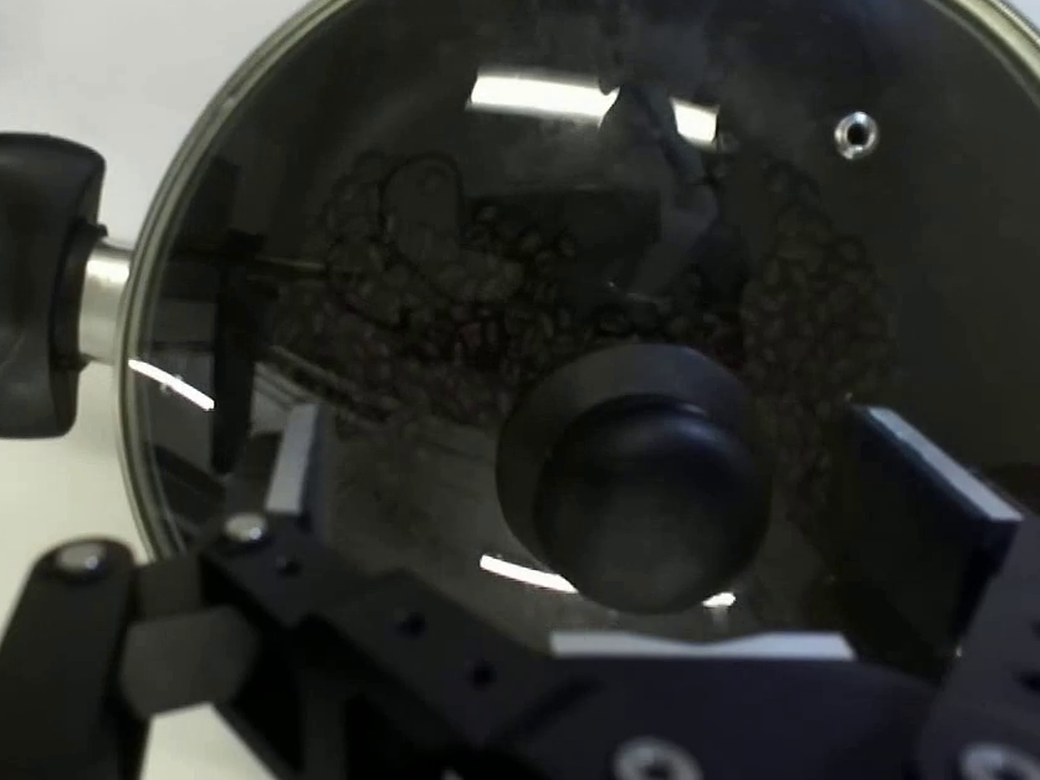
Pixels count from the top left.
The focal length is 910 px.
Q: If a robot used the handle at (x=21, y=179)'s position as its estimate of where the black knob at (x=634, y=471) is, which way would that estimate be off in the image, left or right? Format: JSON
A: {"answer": "left"}
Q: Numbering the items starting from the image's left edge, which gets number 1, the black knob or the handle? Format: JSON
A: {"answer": "the handle"}
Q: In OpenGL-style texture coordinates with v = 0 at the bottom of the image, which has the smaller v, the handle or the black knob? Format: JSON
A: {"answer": "the black knob"}
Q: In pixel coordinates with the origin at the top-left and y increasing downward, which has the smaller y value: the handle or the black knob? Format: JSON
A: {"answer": "the handle"}
